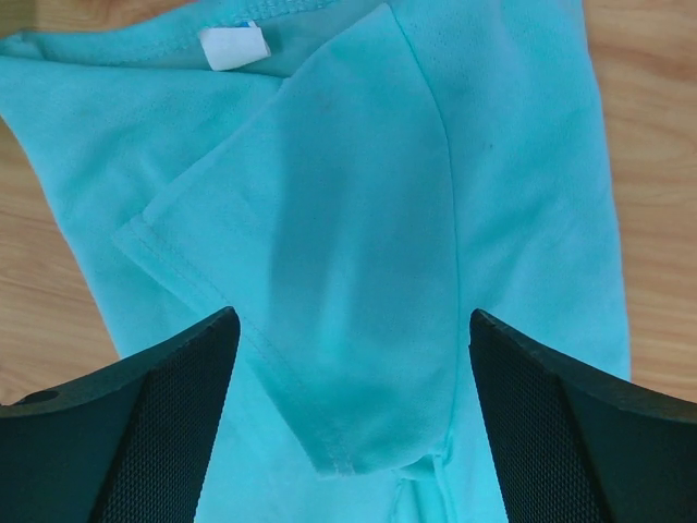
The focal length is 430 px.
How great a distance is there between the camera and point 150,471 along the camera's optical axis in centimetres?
8.7

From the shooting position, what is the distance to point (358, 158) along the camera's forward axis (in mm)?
172

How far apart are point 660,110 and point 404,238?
11.7cm

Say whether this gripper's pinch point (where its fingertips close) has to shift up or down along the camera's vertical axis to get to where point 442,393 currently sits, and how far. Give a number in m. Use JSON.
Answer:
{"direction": "down", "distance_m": 0.037}

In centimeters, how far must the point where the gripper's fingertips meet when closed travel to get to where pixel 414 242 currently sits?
5.0

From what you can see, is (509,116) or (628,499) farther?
(509,116)

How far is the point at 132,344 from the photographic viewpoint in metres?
0.19

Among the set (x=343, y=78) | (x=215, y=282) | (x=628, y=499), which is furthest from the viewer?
(x=215, y=282)

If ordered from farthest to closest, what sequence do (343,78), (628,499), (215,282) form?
1. (215,282)
2. (343,78)
3. (628,499)

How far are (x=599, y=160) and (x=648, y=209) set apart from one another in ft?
0.12

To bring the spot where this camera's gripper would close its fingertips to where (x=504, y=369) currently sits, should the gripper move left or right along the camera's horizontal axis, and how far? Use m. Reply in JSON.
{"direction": "right", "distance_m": 0.042}

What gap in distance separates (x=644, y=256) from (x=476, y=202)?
0.08 metres

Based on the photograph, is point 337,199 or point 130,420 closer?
point 130,420

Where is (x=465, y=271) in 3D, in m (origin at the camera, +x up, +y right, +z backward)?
(-0.003, 0.047, -0.181)

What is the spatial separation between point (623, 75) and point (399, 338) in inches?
5.58

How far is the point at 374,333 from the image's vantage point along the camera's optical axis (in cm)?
18.8

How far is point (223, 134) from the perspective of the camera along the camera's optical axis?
0.17m

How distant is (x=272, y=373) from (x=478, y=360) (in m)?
0.10

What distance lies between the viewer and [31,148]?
168 millimetres

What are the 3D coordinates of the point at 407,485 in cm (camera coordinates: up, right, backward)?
(-10.8, 2.5, -20.6)

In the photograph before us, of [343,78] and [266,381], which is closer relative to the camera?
[343,78]

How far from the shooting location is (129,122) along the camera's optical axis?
0.17 meters

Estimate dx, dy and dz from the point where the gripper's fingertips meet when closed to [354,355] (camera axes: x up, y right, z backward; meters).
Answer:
(-0.020, 0.001, -0.041)

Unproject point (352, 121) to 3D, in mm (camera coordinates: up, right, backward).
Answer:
(57, -1, -169)

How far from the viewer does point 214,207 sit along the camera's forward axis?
0.17m

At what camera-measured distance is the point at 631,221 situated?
18.3 cm

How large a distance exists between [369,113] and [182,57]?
0.08m
